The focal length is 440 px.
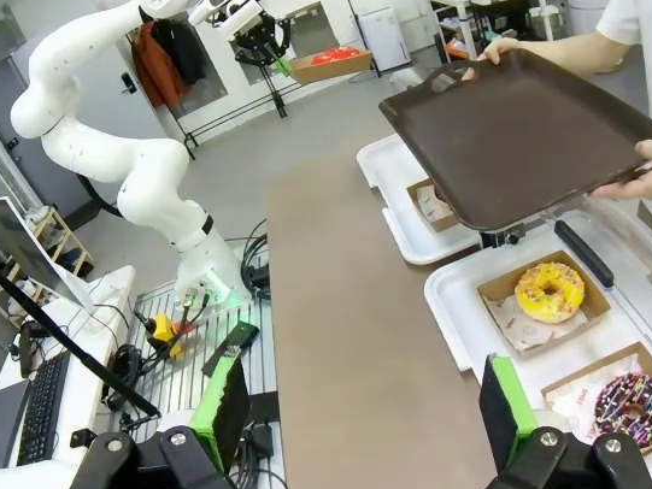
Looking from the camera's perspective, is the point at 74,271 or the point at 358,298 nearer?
the point at 358,298

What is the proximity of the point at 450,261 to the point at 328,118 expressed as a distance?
309.6 cm

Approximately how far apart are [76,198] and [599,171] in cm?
473.8

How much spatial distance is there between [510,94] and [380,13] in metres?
3.619

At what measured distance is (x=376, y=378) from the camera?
582mm

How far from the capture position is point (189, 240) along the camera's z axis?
991 millimetres

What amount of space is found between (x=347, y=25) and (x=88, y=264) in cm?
331.1

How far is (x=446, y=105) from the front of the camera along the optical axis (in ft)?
2.208

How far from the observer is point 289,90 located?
4269 millimetres

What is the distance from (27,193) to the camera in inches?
124.85

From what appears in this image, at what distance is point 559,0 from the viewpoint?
2.765m

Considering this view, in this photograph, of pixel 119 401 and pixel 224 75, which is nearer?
pixel 119 401

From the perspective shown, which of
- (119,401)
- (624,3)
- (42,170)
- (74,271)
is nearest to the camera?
(624,3)

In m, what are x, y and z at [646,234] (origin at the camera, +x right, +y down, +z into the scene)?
(0.455, -0.014, 0.505)

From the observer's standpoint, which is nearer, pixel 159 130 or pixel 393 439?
pixel 393 439

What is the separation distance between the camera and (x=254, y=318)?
39.10 inches

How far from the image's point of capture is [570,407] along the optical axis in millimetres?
427

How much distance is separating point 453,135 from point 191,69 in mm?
4016

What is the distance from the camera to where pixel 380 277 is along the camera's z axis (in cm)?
72.5

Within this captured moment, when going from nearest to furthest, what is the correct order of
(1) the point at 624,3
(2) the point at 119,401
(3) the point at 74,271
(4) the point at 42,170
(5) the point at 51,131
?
(1) the point at 624,3 < (5) the point at 51,131 < (2) the point at 119,401 < (3) the point at 74,271 < (4) the point at 42,170

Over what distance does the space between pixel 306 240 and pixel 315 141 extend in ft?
8.375

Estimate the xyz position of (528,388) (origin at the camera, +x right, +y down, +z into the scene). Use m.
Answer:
(0.244, 0.175, 0.471)

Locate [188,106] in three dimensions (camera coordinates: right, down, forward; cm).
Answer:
(-141.2, -140.6, 418.2)
